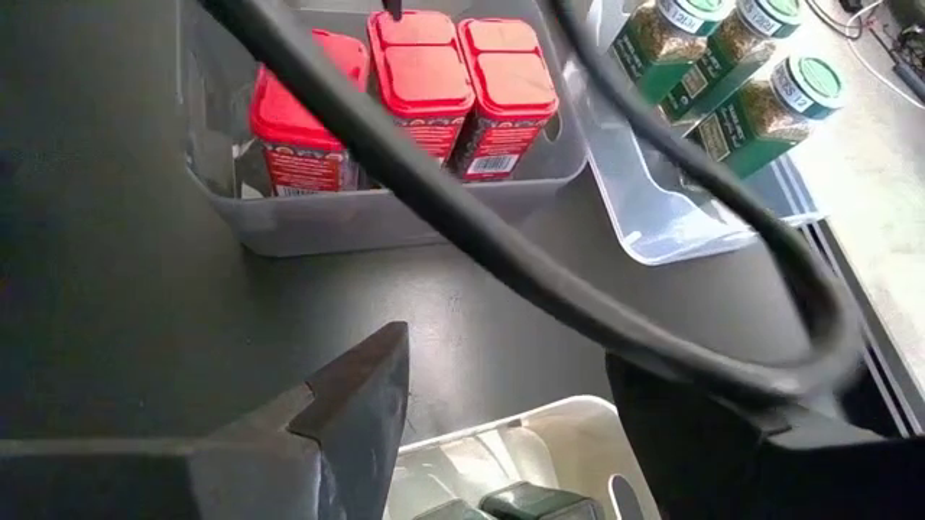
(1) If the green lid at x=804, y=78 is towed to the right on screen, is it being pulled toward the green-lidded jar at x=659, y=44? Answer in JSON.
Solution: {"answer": "no"}
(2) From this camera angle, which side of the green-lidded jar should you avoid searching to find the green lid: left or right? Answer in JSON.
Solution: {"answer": "left"}
